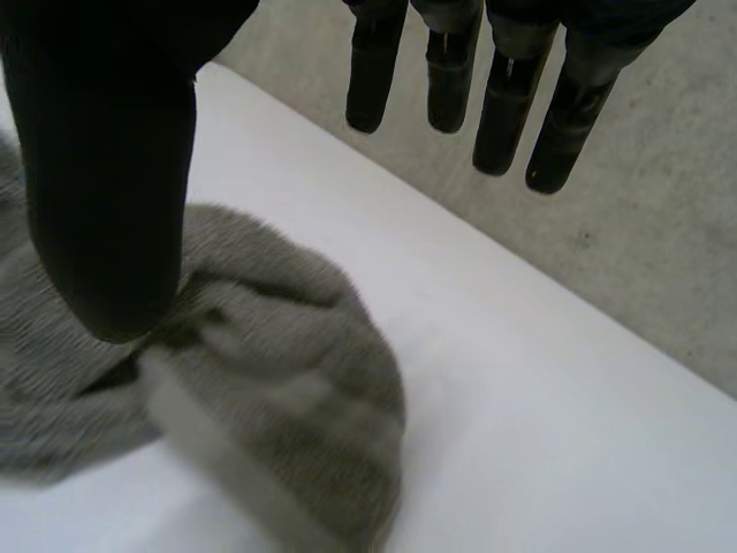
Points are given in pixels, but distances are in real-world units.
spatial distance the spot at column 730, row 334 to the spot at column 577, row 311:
0.175 m
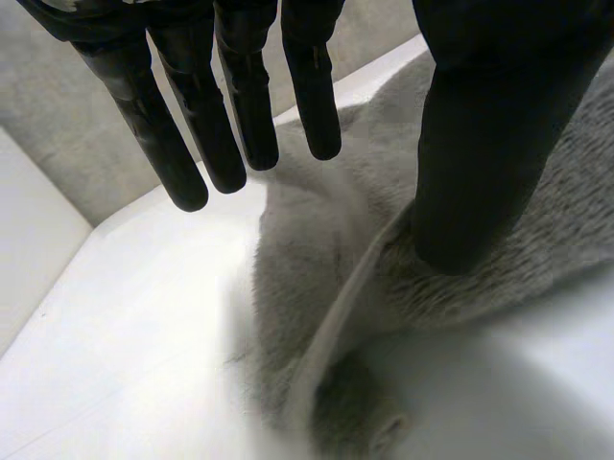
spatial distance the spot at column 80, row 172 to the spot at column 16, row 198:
0.099 m
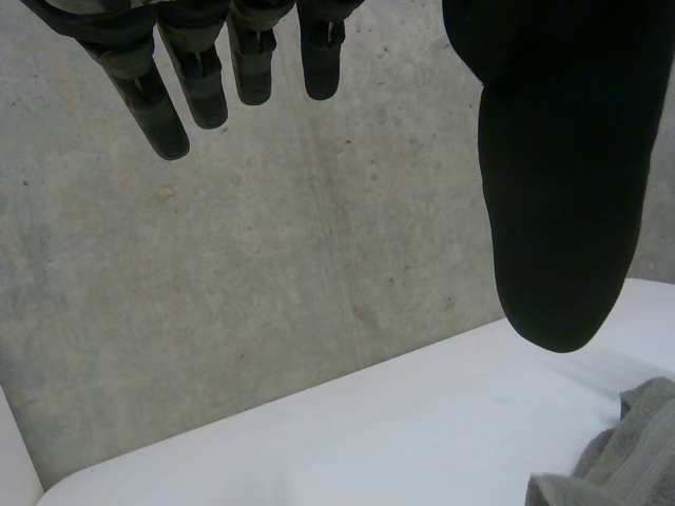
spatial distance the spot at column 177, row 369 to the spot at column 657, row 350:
0.771 m
